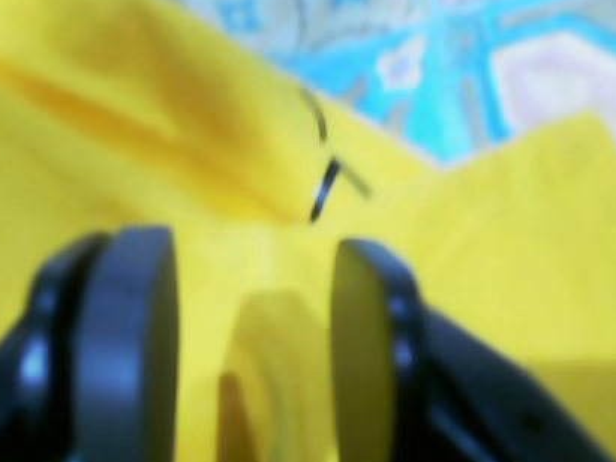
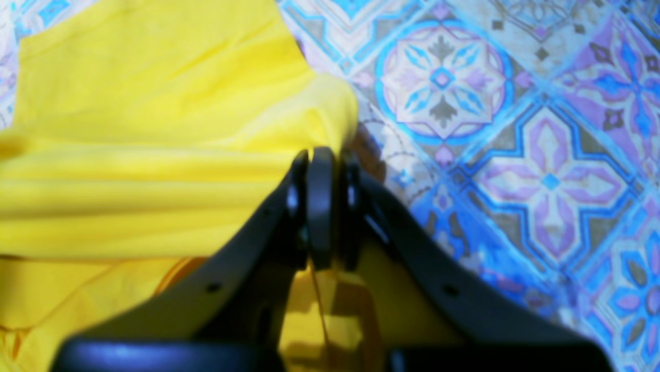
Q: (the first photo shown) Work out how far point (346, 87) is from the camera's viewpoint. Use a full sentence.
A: Along the camera's viewing axis, point (346, 87) is 21.1cm out.
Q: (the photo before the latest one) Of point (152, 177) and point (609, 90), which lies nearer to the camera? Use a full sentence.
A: In the comparison between point (152, 177) and point (609, 90), the closer to the camera is point (152, 177).
